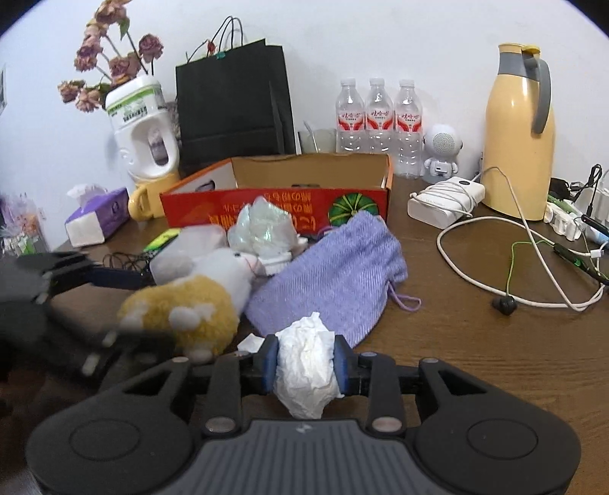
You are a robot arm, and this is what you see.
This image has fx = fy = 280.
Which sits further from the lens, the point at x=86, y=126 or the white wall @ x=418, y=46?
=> point at x=86, y=126
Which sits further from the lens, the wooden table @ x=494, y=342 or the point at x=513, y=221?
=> point at x=513, y=221
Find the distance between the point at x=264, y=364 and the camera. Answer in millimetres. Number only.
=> 100
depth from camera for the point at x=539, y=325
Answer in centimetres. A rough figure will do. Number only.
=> 19
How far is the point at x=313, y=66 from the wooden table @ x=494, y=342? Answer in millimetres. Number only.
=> 631
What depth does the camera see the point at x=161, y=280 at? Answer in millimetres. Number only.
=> 260
